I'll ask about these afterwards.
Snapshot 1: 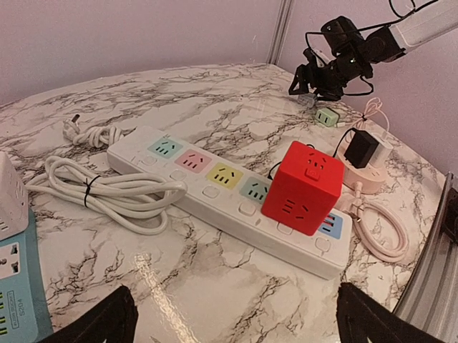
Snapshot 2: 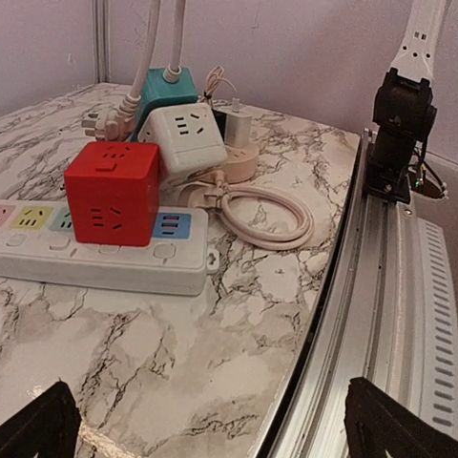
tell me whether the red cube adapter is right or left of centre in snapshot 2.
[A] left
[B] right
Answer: A
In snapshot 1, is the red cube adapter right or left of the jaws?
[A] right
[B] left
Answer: A
